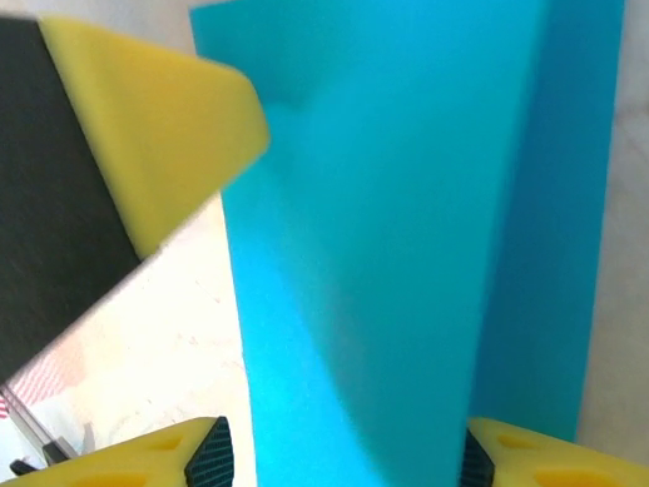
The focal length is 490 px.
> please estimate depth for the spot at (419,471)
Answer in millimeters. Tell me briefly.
That's 105 mm.
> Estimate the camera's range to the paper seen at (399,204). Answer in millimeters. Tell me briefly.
The camera is 93 mm from the paper seen at (399,204).
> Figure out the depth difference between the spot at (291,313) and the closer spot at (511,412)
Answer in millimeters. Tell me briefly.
Depth difference is 38 mm.
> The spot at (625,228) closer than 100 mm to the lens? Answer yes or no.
Yes.
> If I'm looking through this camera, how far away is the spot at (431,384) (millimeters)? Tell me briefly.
Depth: 99 mm.
